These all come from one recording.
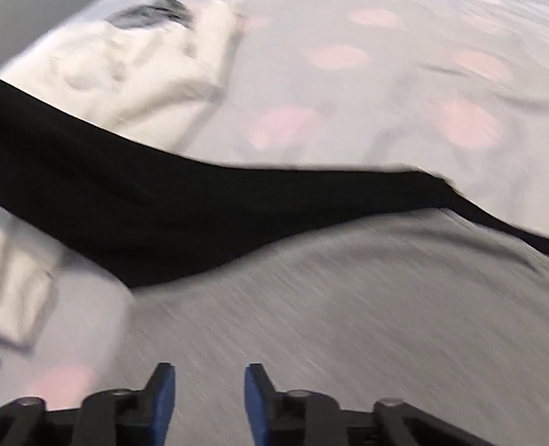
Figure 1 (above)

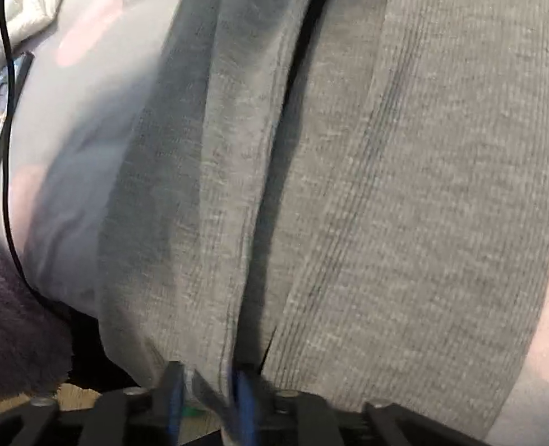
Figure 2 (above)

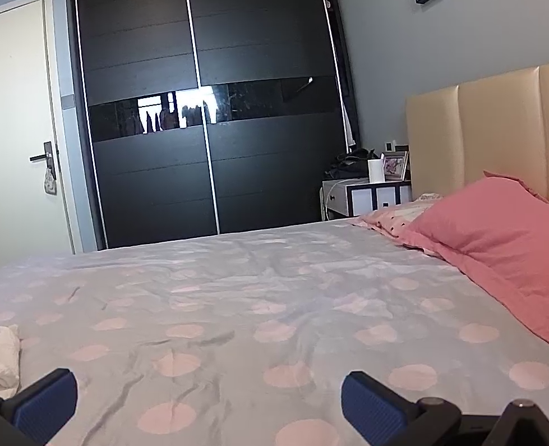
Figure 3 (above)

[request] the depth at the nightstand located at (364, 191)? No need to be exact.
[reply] about 79 in
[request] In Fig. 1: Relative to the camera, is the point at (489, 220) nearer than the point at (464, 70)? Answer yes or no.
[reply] yes
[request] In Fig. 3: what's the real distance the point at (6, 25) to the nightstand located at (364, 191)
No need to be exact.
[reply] about 99 in
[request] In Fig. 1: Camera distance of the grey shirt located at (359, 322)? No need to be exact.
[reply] about 10 in
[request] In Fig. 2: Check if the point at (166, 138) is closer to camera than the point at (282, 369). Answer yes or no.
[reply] no
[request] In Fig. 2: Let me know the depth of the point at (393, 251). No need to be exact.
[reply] about 5 in
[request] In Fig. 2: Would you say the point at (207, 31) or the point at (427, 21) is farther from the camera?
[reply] the point at (207, 31)
